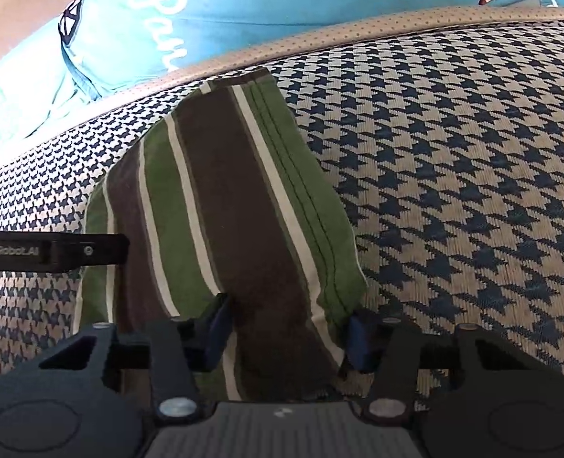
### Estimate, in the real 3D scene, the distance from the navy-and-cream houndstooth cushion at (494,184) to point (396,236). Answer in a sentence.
The real-world distance between the navy-and-cream houndstooth cushion at (494,184) and point (396,236) is approximately 70mm.

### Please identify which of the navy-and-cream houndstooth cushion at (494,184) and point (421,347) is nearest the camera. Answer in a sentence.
Of the navy-and-cream houndstooth cushion at (494,184) and point (421,347), the one in front from the camera's view is point (421,347).

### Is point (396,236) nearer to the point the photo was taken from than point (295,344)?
no

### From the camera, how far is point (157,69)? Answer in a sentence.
The depth of point (157,69) is 433mm.

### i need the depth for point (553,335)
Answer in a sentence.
From the viewpoint of this photo, point (553,335) is 121mm away.

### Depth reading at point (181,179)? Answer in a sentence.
The camera depth at point (181,179) is 201mm.

